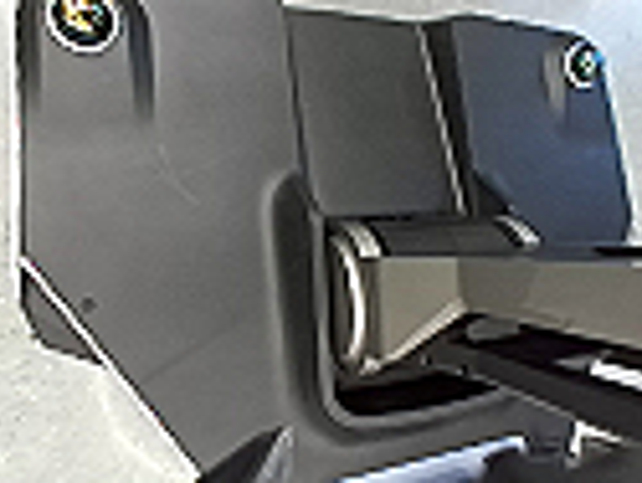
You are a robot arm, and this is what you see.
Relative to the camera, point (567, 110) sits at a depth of 0.546 m.
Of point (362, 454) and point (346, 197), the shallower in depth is point (362, 454).
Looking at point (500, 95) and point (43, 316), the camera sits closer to point (43, 316).
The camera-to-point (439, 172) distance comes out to 0.517 m.
